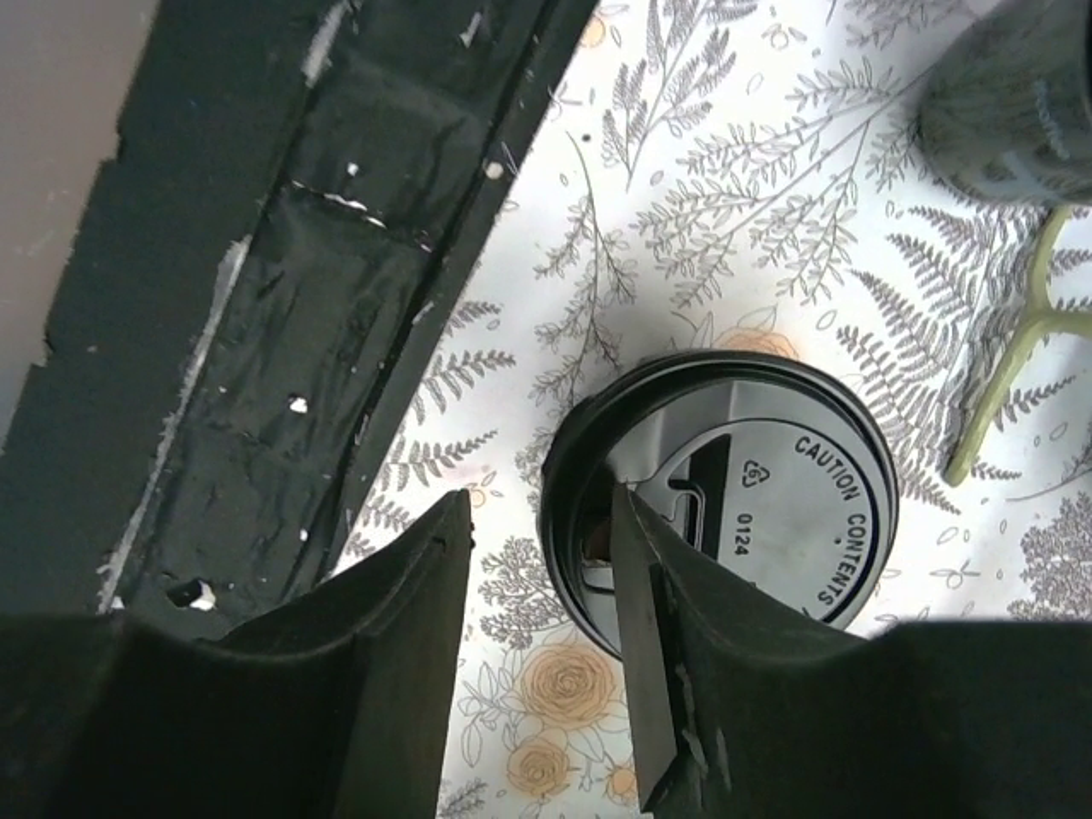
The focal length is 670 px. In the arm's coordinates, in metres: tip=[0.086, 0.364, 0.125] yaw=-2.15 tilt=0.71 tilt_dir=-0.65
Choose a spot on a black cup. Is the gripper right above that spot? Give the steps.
Black cup: at (1007, 115)
Spot straight below the gripper: (537, 482)
Error right in the image ≈ 0.133 m
Error up in the image ≈ 0.096 m
Image right, in the arm's axes = (cos(yaw), sin(yaw)) = (cos(-2.15), sin(-2.15)) = (-0.547, -0.837)
Image up, in the arm's axes = (-sin(yaw), cos(yaw)) = (0.837, -0.547)
Move = error right · image right + error up · image up = 0.133 · (-0.547, -0.837) + 0.096 · (0.837, -0.547) = (0.008, -0.164) m
New position = tip + move = (0.086, 0.364) + (0.008, -0.164) = (0.094, 0.200) m
Distance to move = √(0.008² + (-0.164)²) = 0.164 m
Lined up (within 0.02 m)? 0.164 ≥ 0.02, so no
